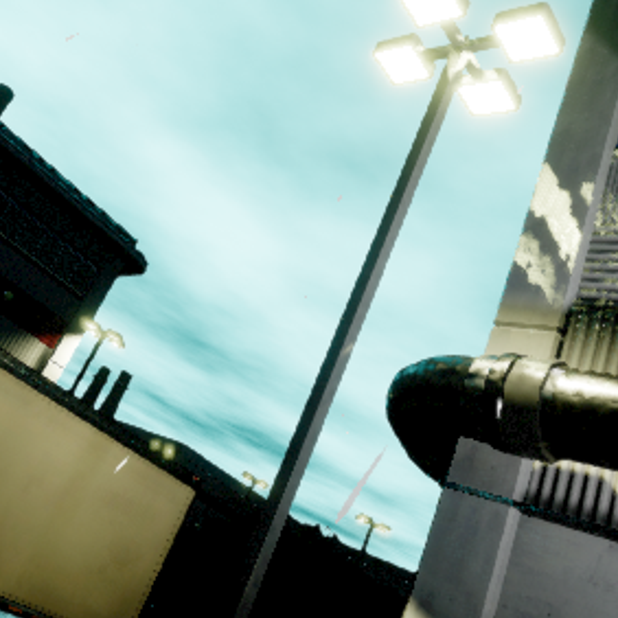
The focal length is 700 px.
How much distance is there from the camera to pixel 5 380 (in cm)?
931

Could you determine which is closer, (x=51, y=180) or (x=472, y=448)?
(x=472, y=448)

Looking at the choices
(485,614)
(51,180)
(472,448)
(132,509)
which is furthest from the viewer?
(51,180)

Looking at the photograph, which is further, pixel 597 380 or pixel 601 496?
pixel 601 496

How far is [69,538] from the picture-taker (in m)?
10.3

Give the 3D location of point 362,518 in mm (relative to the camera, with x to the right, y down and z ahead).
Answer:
(2951, 13021, 48580)

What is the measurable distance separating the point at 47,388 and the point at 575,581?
23.0 ft

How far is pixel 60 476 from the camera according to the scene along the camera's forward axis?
1013cm

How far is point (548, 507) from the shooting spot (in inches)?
382

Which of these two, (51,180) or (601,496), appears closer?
(601,496)

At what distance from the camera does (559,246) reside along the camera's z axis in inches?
445

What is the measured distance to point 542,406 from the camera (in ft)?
28.4

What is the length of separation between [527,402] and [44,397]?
20.7ft

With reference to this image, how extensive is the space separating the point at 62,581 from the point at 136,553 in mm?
1322

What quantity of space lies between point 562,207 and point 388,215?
4.40 metres

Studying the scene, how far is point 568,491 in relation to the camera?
31.8ft

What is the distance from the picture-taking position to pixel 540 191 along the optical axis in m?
12.0

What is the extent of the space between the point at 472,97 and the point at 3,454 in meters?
8.26

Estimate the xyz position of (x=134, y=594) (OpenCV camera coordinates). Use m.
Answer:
(-2.81, 4.38, 11.38)

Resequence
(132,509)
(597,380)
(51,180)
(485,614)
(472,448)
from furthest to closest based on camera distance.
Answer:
(51,180) → (132,509) → (472,448) → (485,614) → (597,380)

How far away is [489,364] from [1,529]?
6789 millimetres

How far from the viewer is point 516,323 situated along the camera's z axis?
11.0m

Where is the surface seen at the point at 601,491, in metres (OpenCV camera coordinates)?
(3.40, 2.09, 9.49)
